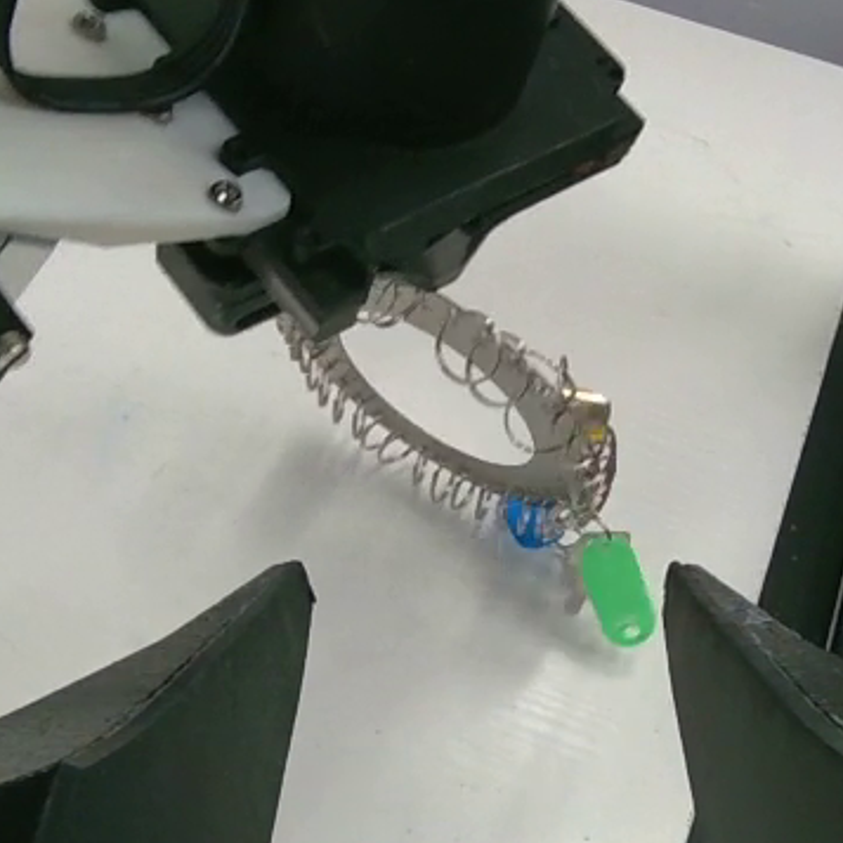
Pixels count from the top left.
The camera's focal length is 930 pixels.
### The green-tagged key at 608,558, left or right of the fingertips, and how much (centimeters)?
Probably 4.6 cm right.

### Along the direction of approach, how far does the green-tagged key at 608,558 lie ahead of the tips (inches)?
4.9 in ahead.

